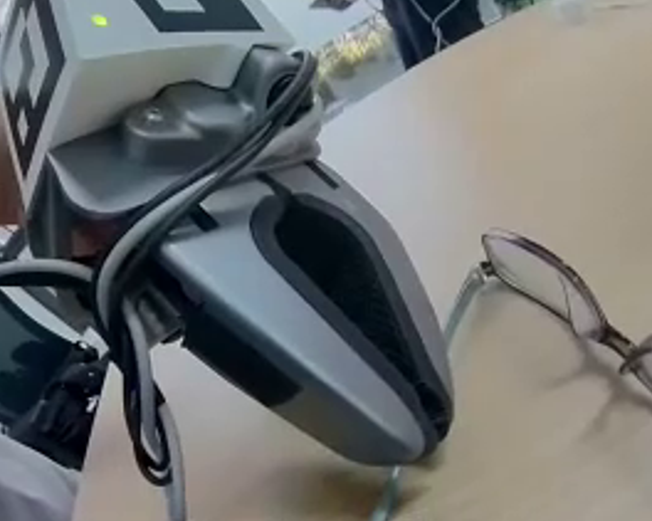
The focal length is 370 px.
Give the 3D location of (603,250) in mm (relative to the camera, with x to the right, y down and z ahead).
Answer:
(123, -9, 150)

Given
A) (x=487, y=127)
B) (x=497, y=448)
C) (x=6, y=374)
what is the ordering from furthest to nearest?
(x=6, y=374) → (x=487, y=127) → (x=497, y=448)

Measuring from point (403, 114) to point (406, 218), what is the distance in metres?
0.21

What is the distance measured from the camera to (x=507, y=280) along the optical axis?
0.530 ft

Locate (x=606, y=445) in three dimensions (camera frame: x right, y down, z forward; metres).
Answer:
(0.086, 0.051, 0.089)

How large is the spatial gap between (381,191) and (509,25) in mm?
410

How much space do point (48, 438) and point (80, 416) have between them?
0.13 meters

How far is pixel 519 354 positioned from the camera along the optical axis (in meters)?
0.13

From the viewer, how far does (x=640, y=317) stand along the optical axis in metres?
0.12

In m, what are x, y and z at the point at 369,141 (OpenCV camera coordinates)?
(0.046, -0.126, 0.402)

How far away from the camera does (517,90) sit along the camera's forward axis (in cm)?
31.9

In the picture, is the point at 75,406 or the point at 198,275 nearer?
the point at 198,275

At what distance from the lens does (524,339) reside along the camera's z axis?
0.14 metres

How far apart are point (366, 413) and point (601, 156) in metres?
0.20

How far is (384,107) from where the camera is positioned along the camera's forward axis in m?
0.47

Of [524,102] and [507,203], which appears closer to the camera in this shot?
[507,203]

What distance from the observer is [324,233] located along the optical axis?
0.15 metres

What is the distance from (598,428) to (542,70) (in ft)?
1.15

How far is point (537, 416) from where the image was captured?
11.0 centimetres

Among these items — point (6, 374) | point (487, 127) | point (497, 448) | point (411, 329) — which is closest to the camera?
point (497, 448)

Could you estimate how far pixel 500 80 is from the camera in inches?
13.90

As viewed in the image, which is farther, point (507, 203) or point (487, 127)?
point (487, 127)

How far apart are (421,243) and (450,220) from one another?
0.02 meters
